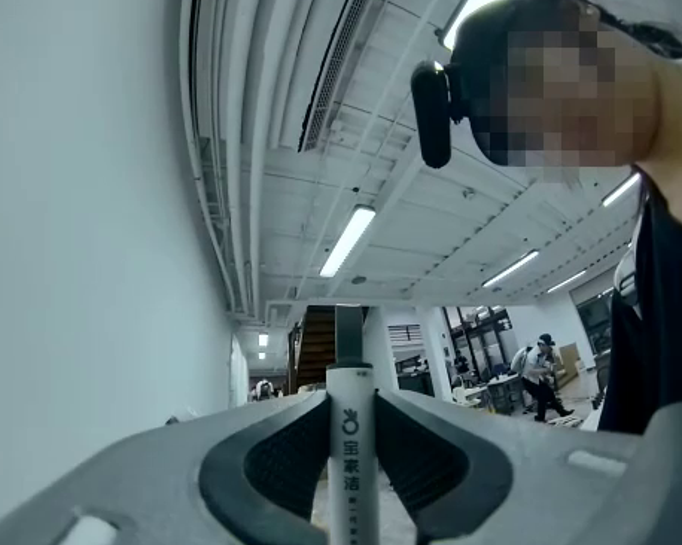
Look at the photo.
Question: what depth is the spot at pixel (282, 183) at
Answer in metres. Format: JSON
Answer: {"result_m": 1.95}

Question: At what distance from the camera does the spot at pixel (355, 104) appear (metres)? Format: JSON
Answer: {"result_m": 1.40}

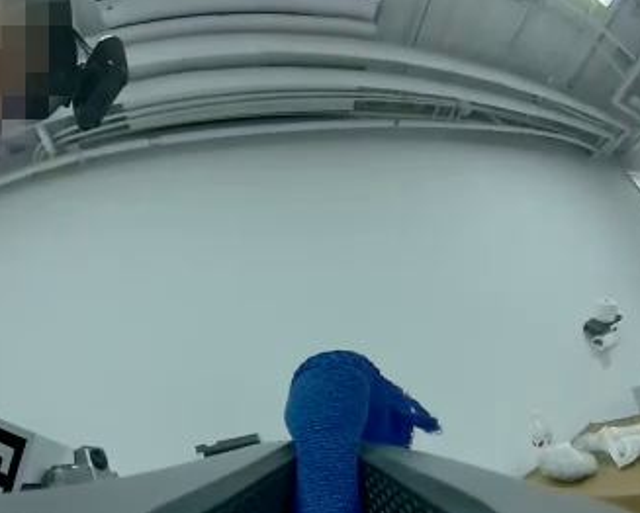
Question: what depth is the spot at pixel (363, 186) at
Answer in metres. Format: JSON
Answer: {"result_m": 1.49}

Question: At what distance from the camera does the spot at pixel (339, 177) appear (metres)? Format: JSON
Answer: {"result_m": 1.52}

